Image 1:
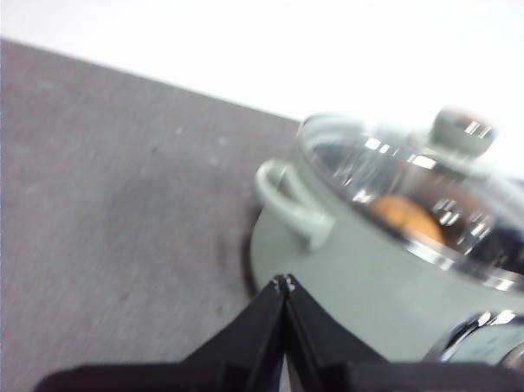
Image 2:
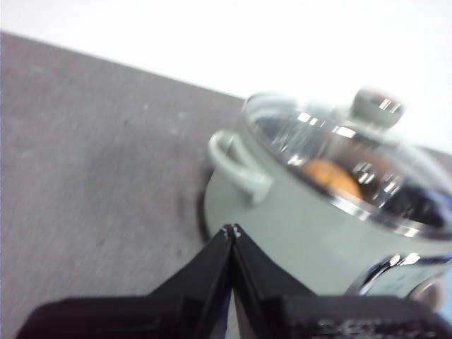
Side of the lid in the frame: right.
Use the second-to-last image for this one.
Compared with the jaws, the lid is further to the right in the image.
